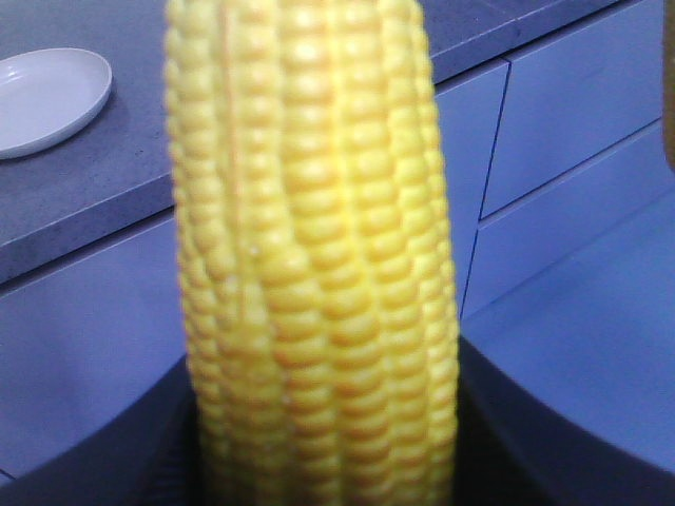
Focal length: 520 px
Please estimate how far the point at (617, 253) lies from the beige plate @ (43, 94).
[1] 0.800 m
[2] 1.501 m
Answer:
2
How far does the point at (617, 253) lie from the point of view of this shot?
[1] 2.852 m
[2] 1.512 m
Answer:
2
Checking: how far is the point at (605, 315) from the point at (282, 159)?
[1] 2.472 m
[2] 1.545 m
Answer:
2
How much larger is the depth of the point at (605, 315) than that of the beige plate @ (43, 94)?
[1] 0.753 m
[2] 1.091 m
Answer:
1
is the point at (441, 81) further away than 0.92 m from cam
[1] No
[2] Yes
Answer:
1
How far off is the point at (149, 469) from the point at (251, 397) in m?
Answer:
0.019 m
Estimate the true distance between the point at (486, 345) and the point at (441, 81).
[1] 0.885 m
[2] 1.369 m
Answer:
1
